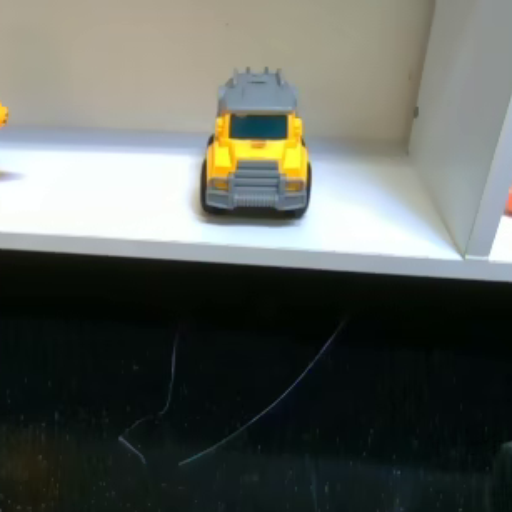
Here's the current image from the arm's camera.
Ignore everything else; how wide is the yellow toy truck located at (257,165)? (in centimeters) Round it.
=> 5
